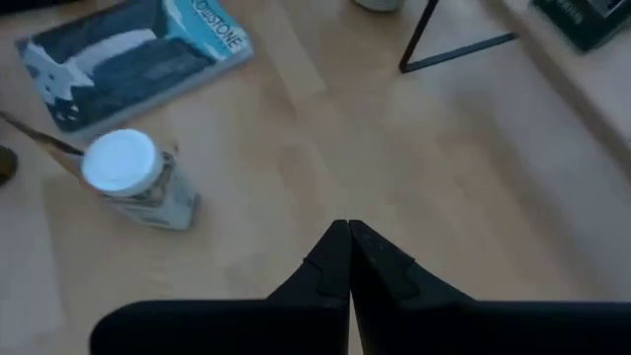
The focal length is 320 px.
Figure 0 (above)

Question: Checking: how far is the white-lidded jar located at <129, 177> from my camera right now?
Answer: Relative to the camera, the white-lidded jar located at <129, 177> sits at a depth of 20.0cm.

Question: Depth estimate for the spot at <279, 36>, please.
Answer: The spot at <279, 36> appears at a camera distance of 39.7cm.

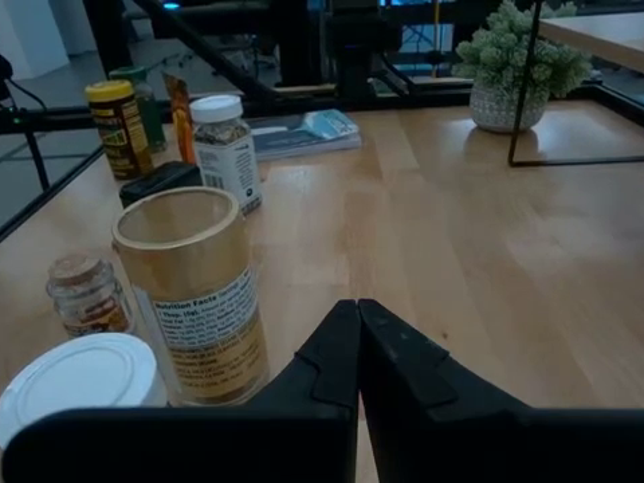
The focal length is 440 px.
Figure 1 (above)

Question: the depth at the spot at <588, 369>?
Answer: The z-distance from the camera to the spot at <588, 369> is 25.1cm.

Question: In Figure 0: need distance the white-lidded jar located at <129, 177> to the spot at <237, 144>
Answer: A string stretched from the white-lidded jar located at <129, 177> to the spot at <237, 144> would measure 14.3cm.

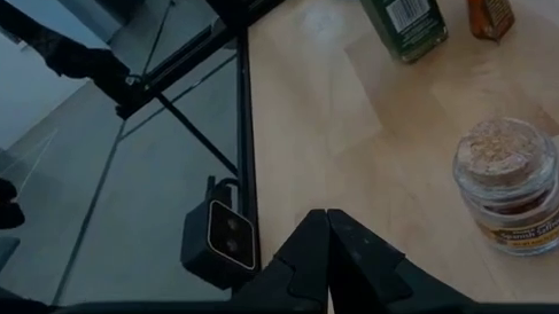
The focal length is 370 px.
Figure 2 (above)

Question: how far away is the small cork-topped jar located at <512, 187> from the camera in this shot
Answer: The camera sees the small cork-topped jar located at <512, 187> at a depth of 14.1cm.

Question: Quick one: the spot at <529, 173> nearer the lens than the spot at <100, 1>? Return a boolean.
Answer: True

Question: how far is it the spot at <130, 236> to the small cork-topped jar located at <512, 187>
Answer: Measured in 3D, the distance from the spot at <130, 236> to the small cork-topped jar located at <512, 187> is 220.7cm.

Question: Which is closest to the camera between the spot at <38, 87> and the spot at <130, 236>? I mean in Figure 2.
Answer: Weighing the spot at <38, 87> against the spot at <130, 236> for camera distance, the nearer is the spot at <130, 236>.

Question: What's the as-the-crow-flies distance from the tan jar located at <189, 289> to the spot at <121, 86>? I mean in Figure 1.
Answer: A straight line from the tan jar located at <189, 289> to the spot at <121, 86> would be 38.0cm long.

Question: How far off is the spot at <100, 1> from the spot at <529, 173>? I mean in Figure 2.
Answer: The vector from the spot at <529, 173> to the spot at <100, 1> has a length of 567.9cm.

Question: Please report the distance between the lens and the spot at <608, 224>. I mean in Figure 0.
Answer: From the lens, the spot at <608, 224> is about 34.1cm away.

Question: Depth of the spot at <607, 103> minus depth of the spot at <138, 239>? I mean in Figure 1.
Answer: Compared with the spot at <138, 239>, the spot at <607, 103> is farther from the lens by 43.2cm.

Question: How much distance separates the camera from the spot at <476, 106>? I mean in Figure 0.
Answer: The spot at <476, 106> appears at a camera distance of 38.4cm.

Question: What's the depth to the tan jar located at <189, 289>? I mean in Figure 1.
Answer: The tan jar located at <189, 289> lies at roughly 18.9cm from the camera.

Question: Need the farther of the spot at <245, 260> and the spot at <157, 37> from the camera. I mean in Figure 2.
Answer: Between the spot at <245, 260> and the spot at <157, 37>, the object deeper in the scene is the spot at <157, 37>.

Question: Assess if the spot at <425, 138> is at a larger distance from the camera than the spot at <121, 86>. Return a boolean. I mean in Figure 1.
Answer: True

